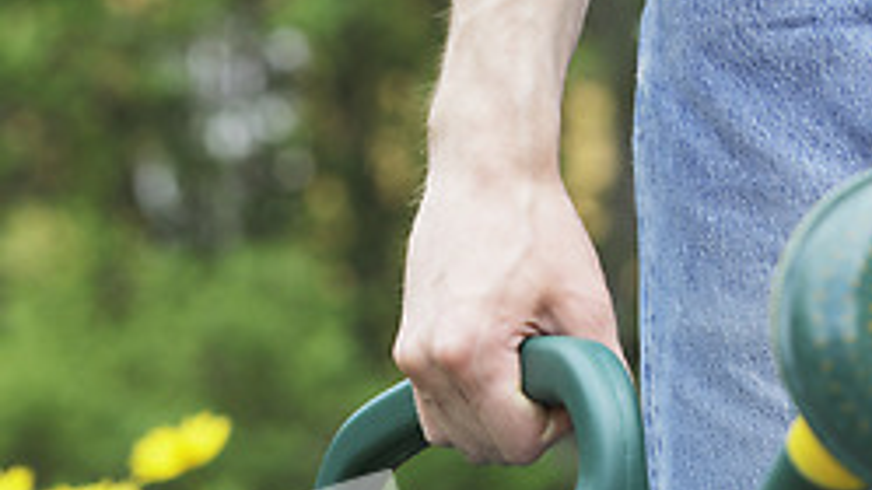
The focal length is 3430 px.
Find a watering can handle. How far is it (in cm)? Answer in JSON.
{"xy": [544, 383], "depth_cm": 129.6}
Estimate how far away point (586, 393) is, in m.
1.27
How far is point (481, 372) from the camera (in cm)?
129.1
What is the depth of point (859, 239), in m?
1.07
